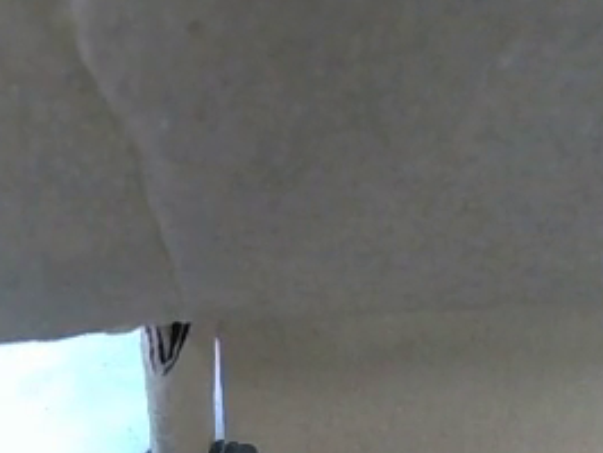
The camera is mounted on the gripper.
- point (279,232) depth from viewpoint: 8cm
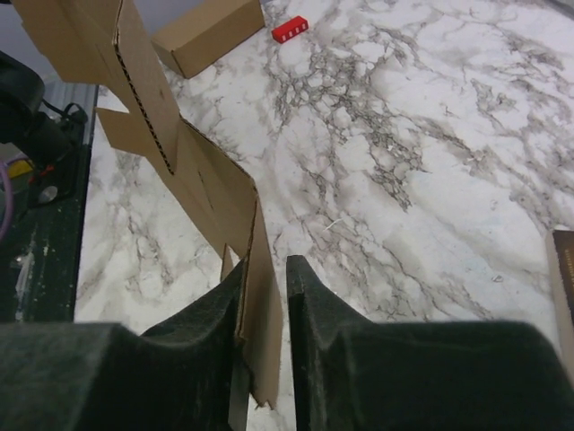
- point (303,125) depth from viewpoint: 47cm
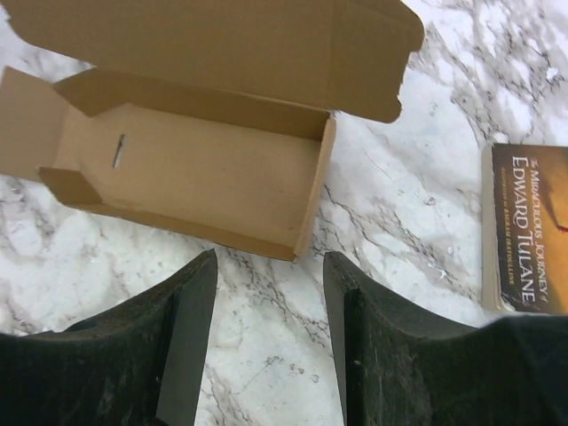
- point (528,298) depth from viewpoint: 24cm
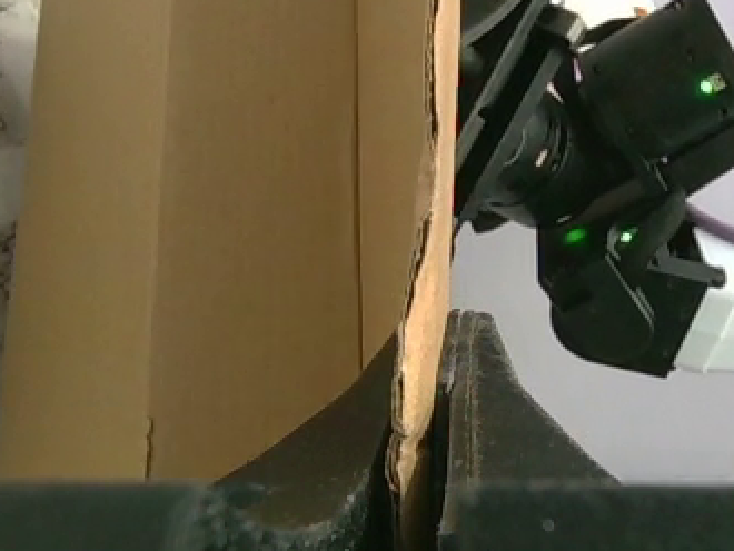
- point (65,34) depth from viewpoint: 28cm
